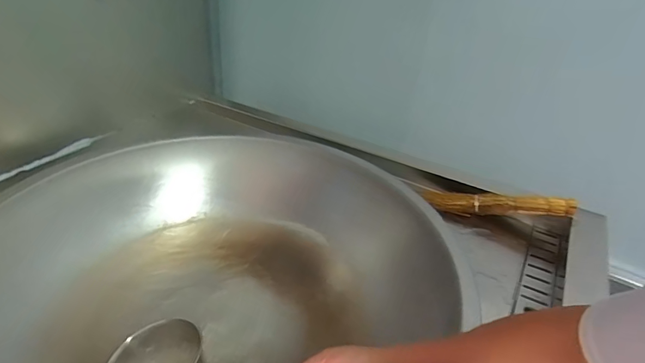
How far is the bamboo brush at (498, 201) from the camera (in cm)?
95.4
